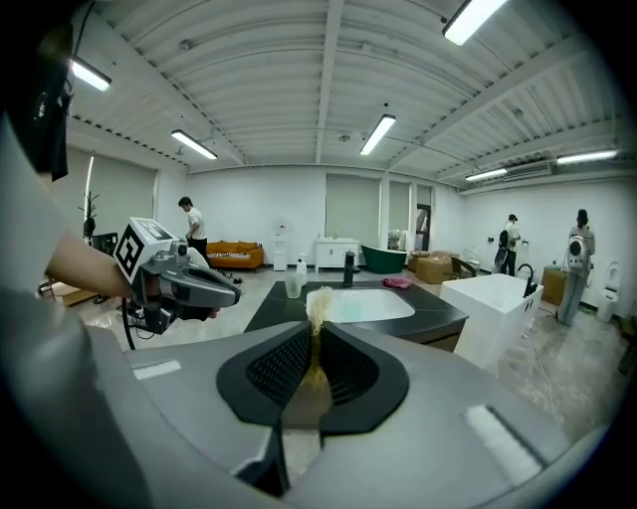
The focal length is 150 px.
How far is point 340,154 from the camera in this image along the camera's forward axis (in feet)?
11.025

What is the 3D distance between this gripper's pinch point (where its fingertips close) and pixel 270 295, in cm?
60.2

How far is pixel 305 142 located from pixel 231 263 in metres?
3.167

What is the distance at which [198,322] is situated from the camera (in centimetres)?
137.7

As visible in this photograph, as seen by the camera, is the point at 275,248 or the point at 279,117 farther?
the point at 275,248

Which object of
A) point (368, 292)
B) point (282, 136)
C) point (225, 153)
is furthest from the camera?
point (225, 153)

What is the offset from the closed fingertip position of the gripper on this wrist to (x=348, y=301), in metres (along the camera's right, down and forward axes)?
(0.150, 0.203, 0.568)

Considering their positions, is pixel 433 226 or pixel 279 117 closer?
pixel 279 117

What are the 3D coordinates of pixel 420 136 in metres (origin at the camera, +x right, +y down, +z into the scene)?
(1.925, -2.084, 2.131)

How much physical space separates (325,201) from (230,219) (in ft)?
8.541

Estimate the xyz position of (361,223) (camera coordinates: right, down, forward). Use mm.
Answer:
(1184, -655, 3985)

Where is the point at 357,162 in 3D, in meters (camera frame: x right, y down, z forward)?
(1.016, -2.178, 3.514)

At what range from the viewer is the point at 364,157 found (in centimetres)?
343.3

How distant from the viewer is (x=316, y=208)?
381.4 centimetres

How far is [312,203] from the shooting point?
3.791m

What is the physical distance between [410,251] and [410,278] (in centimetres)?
124.7

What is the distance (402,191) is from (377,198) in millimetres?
899

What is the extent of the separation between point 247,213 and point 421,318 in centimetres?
409.9

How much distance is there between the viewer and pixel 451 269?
2555mm

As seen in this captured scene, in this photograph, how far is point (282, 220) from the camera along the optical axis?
3693 millimetres

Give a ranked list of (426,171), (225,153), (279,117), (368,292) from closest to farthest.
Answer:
(368,292), (279,117), (225,153), (426,171)

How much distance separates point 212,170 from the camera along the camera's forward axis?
137.32 inches

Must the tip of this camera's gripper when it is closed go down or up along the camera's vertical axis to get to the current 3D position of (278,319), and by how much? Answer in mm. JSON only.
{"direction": "down", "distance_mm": 195}

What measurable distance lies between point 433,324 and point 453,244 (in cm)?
543.8

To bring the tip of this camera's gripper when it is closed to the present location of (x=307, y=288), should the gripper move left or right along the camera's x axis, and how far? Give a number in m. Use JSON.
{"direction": "left", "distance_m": 0.050}

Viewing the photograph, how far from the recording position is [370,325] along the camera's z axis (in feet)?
1.479

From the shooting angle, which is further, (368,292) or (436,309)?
(368,292)
